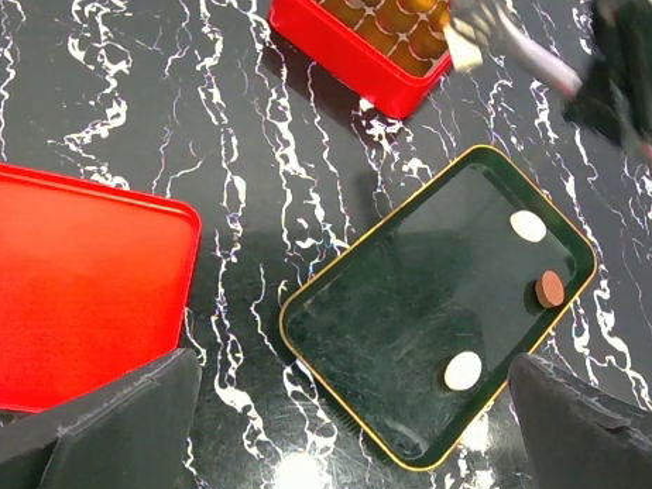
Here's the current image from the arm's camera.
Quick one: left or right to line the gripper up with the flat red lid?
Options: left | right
left

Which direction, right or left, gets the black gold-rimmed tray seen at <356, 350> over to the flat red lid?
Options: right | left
left

